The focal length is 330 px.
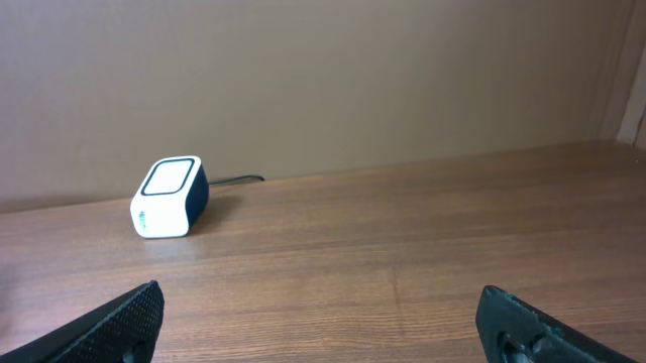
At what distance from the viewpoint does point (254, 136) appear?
61.3 centimetres

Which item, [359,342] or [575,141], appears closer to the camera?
[359,342]

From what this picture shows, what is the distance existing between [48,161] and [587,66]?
1006mm

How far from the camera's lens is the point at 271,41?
54.0cm

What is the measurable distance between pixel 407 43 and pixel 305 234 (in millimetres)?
354

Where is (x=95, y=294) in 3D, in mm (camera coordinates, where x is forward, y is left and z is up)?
(395, 273, -140)

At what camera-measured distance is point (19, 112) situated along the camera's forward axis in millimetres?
592

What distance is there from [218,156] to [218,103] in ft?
0.340

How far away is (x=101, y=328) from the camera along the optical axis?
0.069 meters

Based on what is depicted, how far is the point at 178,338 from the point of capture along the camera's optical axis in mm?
319

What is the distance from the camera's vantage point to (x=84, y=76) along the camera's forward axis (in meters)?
0.565

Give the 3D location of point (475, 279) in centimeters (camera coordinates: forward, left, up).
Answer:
(34.0, -16.3, -10.4)

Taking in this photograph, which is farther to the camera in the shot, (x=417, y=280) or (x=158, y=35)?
(x=158, y=35)

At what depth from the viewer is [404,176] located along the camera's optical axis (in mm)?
581

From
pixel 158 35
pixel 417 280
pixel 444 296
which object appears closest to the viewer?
pixel 444 296

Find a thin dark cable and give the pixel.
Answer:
(237, 178)

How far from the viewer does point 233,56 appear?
0.551 meters

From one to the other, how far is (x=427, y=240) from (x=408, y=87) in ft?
0.947
